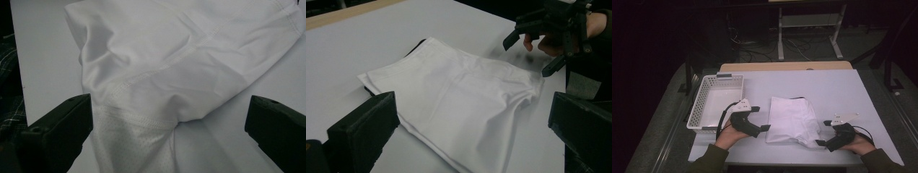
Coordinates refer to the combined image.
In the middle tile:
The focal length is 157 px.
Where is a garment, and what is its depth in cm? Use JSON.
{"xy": [457, 97], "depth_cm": 25.3}
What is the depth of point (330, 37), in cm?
31.6
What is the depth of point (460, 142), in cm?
20.4
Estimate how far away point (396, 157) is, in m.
0.18
